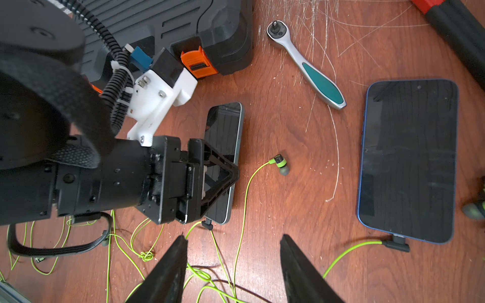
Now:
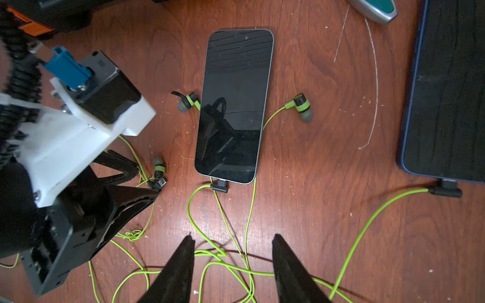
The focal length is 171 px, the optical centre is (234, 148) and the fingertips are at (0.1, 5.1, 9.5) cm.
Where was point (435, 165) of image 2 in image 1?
[385, 221]
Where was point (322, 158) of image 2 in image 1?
[297, 206]
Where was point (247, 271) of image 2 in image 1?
[234, 299]
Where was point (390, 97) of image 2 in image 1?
[348, 162]
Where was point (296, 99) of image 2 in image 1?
[275, 158]
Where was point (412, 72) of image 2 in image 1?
[361, 145]
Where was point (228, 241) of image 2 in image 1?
[220, 270]
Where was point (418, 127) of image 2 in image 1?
[371, 189]
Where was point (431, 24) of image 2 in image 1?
[371, 113]
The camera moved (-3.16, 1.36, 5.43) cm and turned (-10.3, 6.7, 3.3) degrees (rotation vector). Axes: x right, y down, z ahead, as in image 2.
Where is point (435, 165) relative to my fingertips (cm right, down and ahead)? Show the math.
Match in image 1: (385, 221)
Lens distortion: small
With the camera's turn undone = (385, 221) rotated by (10.3, -6.7, -3.3) degrees = (349, 175)
Parallax in x = 349 - 435 = -86 px
Pixels from centre = 349 - 234 = 115 px
Depth = (focal length × move right - pixels from centre × move ahead) / parallax = (171 × (-3.16) - 115 × 5.43) / (-86) = (-540.36 - 624.45) / (-86) = -1164.81 / (-86) = 13.5 cm
Right of the camera = (x - centre x) × depth / focal length = (435 - 234) × 13.5 / 171 = 15.9 cm
Down from the camera = (y - centre y) × depth / focal length = (165 - 148) × 13.5 / 171 = 1.3 cm
From the fingertips = (right, down, depth) - fingertips = (15.9, 1.3, 13.5) - (0.1, 5.1, 9.5) = (15.8, -3.8, 4.0) cm
Is that point where the fingertips would close? no
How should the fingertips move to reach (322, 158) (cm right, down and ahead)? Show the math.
Match in image 1: (297, 206)
Lens distortion: small
With the camera's turn undone = (297, 206) rotated by (10.3, -6.7, -3.3) degrees = (275, 169)
Parallax in x = 275 - 322 = -47 px
Pixels from centre = 275 - 234 = 41 px
Depth = (focal length × move right - pixels from centre × move ahead) / parallax = (171 × (-3.16) - 41 × 5.43) / (-47) = (-540.36 - 222.63) / (-47) = -762.99 / (-47) = 16.2 cm
Right of the camera = (x - centre x) × depth / focal length = (322 - 234) × 16.2 / 171 = 8.3 cm
Down from the camera = (y - centre y) × depth / focal length = (158 - 148) × 16.2 / 171 = 0.9 cm
From the fingertips = (right, down, depth) - fingertips = (8.3, 0.9, 16.2) - (0.1, 5.1, 9.5) = (8.2, -4.2, 6.7) cm
Is that point where the fingertips would close? no
